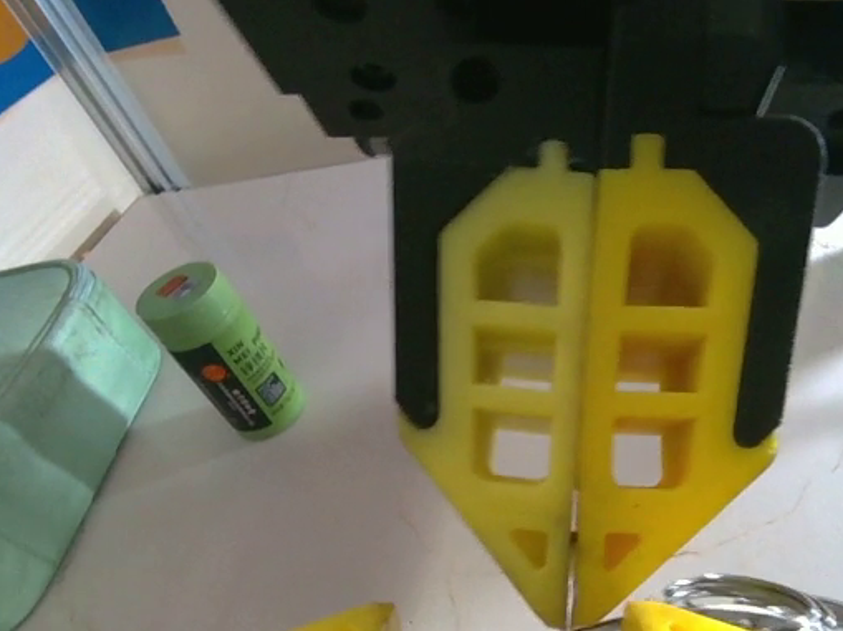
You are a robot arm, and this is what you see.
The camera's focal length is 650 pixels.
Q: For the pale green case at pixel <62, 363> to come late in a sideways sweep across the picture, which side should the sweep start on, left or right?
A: Right.
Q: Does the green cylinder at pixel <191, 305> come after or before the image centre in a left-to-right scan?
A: Before.
